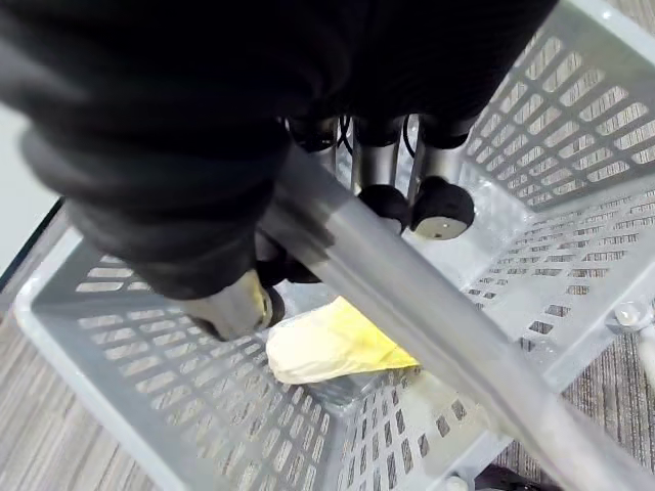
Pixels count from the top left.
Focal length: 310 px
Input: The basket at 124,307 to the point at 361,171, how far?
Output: 224 mm
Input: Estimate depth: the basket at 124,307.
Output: 247 mm
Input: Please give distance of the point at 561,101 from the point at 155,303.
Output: 362 mm
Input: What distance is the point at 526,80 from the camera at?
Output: 235 mm
